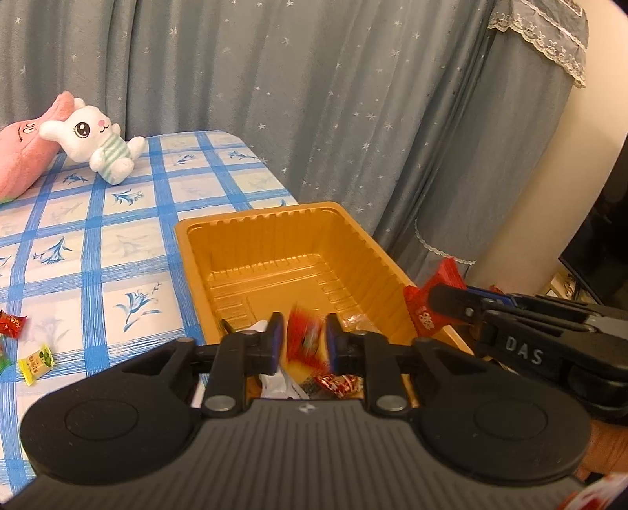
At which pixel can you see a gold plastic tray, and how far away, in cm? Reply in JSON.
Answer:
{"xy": [255, 216], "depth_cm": 33.4}

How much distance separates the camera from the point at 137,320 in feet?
0.862

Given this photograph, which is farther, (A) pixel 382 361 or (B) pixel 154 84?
(B) pixel 154 84

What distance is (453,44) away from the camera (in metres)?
0.829

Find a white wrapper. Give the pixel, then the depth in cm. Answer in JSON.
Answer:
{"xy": [275, 383], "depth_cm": 21.7}

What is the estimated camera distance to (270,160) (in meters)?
0.870

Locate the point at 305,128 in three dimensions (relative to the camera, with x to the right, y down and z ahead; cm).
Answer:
(-0.3, -38.2, 88.1)

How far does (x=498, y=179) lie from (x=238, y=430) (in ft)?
3.925

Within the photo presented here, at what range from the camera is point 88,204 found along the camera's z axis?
1.212ft

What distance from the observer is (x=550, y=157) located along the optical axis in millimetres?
905

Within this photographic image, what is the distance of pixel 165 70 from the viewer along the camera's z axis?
1.689 feet

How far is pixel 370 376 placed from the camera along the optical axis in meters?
0.074

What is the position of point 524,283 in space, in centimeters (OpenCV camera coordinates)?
(110.0, 17.7, 117.0)

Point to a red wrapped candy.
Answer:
(12,323)

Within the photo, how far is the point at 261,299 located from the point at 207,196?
21.5 centimetres

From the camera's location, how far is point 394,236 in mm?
1483

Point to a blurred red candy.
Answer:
[306,334]

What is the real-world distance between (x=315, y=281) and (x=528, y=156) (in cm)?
105.0

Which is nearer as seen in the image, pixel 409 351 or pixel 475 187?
pixel 409 351

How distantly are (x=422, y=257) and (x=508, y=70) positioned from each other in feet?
2.850

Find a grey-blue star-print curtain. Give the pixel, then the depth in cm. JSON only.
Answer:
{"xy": [314, 98], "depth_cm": 83.1}

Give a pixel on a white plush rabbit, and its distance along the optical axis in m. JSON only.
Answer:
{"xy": [98, 141], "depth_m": 0.361}

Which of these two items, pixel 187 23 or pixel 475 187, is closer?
pixel 187 23
